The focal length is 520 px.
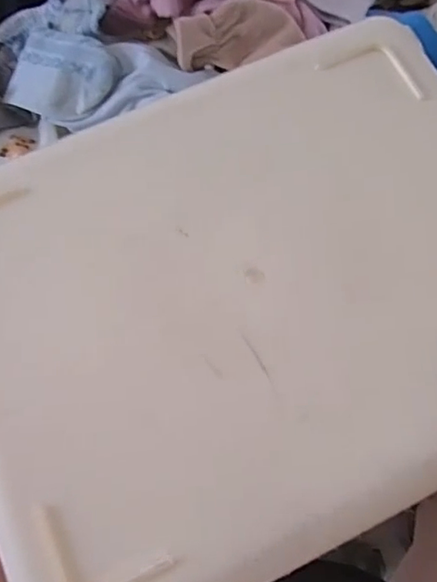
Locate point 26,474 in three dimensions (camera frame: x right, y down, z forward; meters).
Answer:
(-0.084, 0.080, 0.232)

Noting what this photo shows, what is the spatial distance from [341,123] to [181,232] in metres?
0.107

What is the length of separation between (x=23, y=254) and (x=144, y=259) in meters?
0.060

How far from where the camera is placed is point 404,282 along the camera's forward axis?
9.92 inches

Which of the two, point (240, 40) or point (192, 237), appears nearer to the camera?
point (192, 237)

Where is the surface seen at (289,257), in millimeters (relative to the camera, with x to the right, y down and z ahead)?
(36, -17, 256)

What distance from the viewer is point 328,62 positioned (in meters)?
0.284

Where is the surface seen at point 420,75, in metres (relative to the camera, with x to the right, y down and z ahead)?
(0.113, -0.120, 0.282)

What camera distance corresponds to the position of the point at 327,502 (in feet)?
0.749

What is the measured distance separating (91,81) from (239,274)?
10.84 inches

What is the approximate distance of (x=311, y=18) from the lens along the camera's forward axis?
1.460ft

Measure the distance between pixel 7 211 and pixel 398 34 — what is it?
0.778 ft

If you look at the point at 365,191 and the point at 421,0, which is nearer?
the point at 365,191

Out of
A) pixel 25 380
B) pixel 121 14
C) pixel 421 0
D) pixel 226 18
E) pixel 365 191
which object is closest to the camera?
pixel 25 380

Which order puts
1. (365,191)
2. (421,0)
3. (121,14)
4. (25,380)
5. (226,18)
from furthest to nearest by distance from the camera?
1. (421,0)
2. (121,14)
3. (226,18)
4. (365,191)
5. (25,380)

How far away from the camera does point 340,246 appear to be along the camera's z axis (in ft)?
0.851

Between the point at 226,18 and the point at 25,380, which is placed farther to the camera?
the point at 226,18

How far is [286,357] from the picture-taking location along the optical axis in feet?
0.793

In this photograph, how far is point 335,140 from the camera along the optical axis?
276 millimetres

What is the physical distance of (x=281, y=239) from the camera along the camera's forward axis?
26.0 cm

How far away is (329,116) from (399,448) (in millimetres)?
173

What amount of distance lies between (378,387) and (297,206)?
0.321 feet

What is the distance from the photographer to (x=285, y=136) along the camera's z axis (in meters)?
0.278
